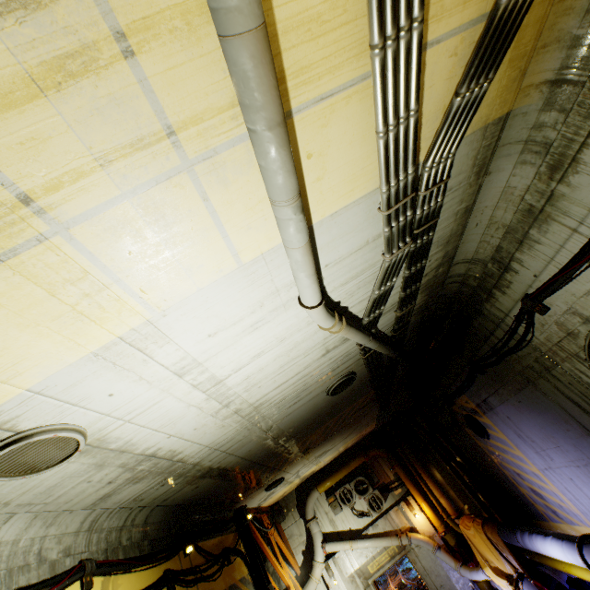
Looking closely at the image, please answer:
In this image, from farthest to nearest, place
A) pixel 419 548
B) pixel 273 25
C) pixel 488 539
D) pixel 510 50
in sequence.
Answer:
pixel 419 548, pixel 488 539, pixel 510 50, pixel 273 25

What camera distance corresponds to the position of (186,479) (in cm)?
593

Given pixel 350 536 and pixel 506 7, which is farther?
pixel 350 536

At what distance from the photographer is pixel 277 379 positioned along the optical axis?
4949 mm

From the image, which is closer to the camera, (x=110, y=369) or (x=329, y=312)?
(x=110, y=369)

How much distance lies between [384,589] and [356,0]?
29.0 metres

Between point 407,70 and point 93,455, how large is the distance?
16.8ft

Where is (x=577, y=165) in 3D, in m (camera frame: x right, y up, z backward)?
(3.29, 1.51, -3.43)

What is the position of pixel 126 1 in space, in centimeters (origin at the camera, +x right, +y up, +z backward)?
(-76, 133, -133)

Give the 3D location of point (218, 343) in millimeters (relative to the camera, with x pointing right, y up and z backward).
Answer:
(-892, -561, -3420)

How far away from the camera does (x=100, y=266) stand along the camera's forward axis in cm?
209

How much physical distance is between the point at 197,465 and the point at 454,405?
26.9 ft

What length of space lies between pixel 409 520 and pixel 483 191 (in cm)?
1496

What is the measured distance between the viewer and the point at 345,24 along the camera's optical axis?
187cm

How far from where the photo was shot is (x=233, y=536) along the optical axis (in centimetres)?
923

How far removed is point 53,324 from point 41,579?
410 cm

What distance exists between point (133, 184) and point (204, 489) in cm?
745

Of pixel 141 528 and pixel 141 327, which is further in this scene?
pixel 141 528

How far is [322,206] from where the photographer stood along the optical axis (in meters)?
2.83

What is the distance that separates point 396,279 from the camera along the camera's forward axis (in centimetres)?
442

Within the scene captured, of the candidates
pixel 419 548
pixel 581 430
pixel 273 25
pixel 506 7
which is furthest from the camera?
pixel 419 548

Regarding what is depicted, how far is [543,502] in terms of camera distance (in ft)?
26.7

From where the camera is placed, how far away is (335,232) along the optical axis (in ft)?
10.4
